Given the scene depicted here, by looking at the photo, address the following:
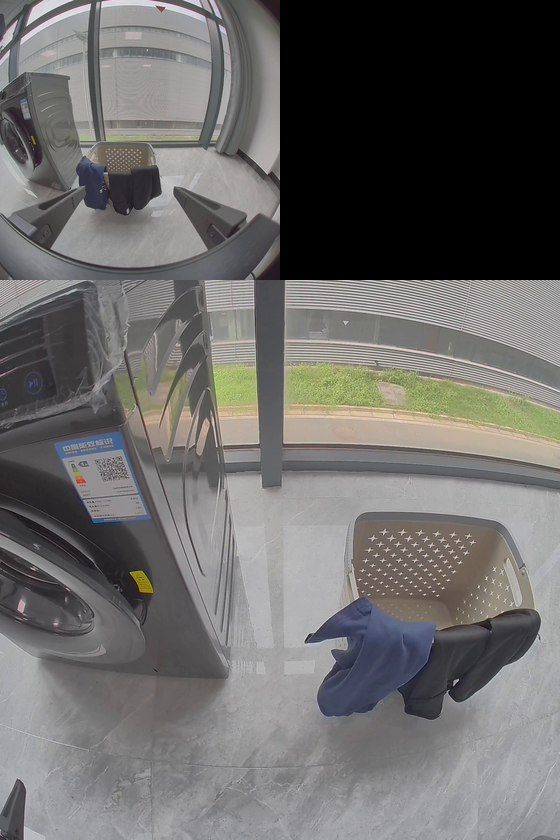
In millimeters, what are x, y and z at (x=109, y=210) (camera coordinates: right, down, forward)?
(-188, 460, 509)

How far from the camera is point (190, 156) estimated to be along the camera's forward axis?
1116 millimetres

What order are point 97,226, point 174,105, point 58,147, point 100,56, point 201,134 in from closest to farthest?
point 97,226 → point 58,147 → point 100,56 → point 174,105 → point 201,134

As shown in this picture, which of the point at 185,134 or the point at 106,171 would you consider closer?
the point at 106,171

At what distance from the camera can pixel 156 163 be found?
1.470ft

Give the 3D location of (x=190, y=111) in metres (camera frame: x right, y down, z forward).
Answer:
(0.684, -0.377, 1.182)

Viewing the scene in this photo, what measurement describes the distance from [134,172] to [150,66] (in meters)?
1.069

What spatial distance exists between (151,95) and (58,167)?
111.8 cm

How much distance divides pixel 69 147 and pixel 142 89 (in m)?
0.932

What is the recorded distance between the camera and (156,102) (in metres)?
1.085

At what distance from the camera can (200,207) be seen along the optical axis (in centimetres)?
6.2

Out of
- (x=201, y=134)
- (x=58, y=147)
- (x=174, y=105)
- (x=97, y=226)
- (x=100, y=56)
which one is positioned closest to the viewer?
(x=97, y=226)

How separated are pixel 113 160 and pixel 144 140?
692mm

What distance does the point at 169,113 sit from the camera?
1.169 meters

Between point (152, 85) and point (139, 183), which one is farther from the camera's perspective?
point (152, 85)

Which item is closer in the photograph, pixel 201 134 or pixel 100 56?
pixel 100 56

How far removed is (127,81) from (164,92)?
17.09 inches

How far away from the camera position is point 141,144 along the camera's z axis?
24.77 inches

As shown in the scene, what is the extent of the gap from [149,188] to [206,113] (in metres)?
1.344

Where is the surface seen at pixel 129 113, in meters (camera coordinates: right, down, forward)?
(-0.128, -0.318, 1.111)

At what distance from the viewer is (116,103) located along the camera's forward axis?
1039 millimetres

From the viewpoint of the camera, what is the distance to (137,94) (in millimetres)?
1022

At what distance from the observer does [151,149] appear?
0.571m
